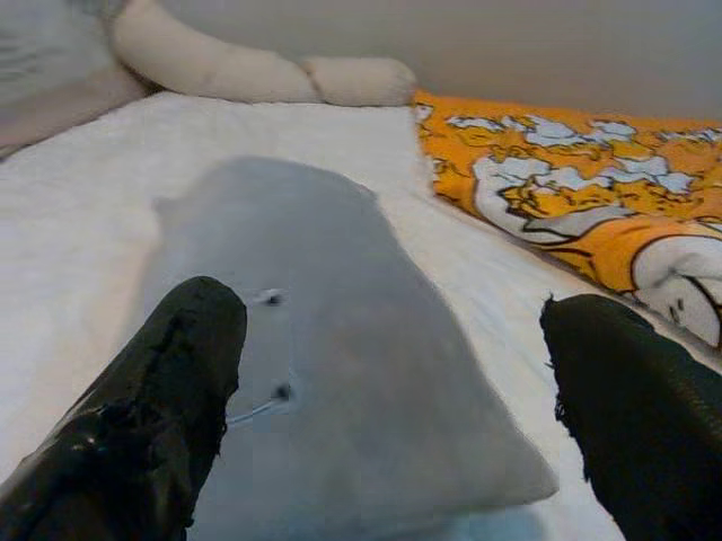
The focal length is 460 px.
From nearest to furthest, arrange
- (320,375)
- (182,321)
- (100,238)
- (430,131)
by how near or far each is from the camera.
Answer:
(182,321) → (320,375) → (100,238) → (430,131)

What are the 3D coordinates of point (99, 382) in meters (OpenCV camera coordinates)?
(-0.037, 0.016, 0.065)

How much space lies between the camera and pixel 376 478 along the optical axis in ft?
0.69

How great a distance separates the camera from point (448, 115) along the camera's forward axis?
1.06 m

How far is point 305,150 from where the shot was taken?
2.848 feet

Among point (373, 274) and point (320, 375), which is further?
point (373, 274)

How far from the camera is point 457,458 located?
0.23m

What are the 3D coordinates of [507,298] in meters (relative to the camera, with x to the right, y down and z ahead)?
(0.162, 0.032, 0.504)

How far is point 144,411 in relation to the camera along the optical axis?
6.3 centimetres

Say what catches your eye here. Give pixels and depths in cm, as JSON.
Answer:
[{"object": "pillow", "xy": [328, 339], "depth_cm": 23.4}]

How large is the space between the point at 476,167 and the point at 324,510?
27.62 inches

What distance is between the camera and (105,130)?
3.000 ft

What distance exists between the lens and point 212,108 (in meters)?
1.06

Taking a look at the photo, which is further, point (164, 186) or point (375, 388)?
point (164, 186)

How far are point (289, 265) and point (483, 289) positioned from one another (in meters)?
0.31

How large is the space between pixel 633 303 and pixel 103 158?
0.82 meters

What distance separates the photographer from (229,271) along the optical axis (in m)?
0.26

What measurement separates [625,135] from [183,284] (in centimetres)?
115.8
